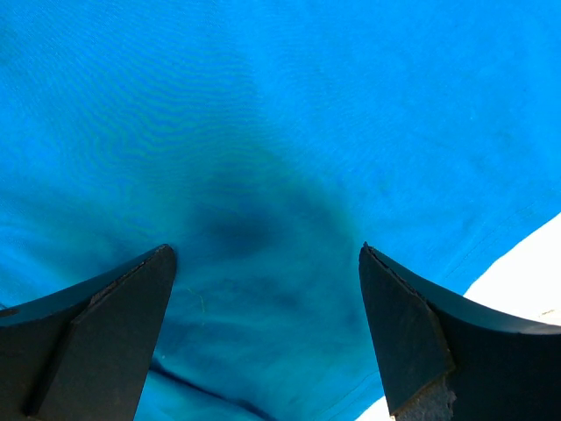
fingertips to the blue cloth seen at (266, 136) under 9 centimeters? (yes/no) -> Yes
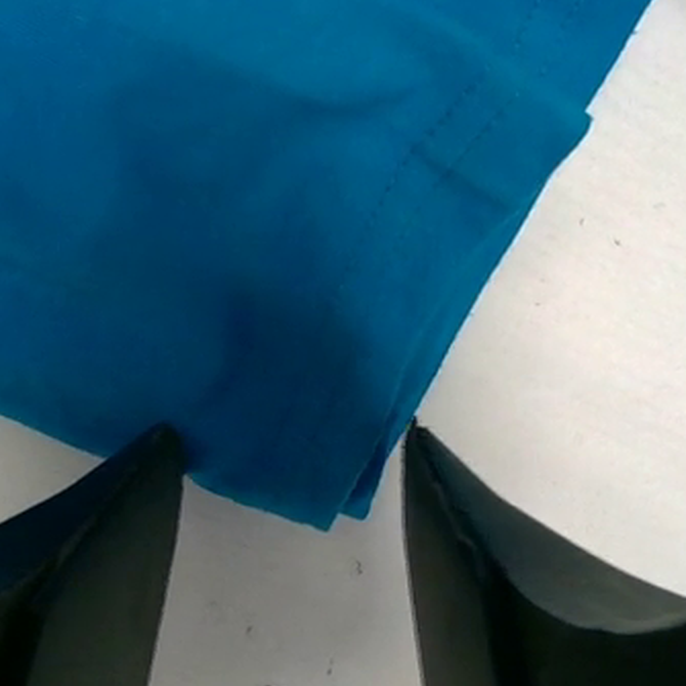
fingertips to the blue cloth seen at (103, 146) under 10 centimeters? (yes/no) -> Yes
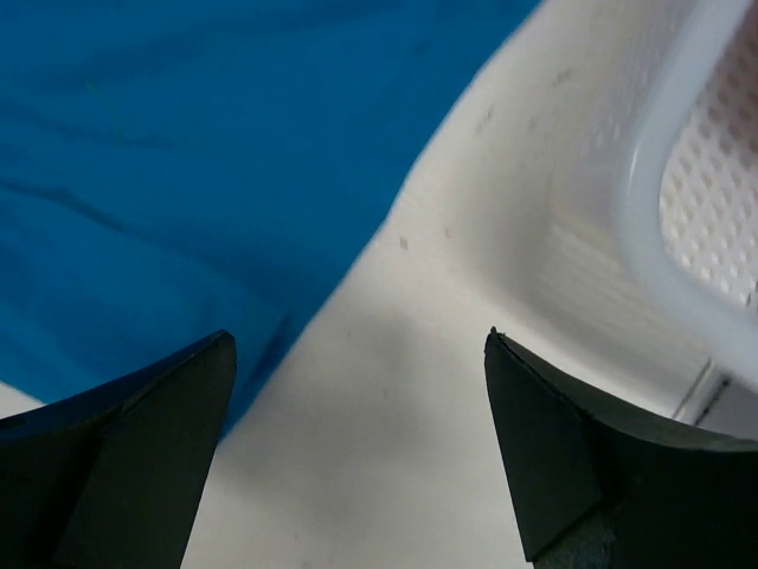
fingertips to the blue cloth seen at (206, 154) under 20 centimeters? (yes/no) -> Yes
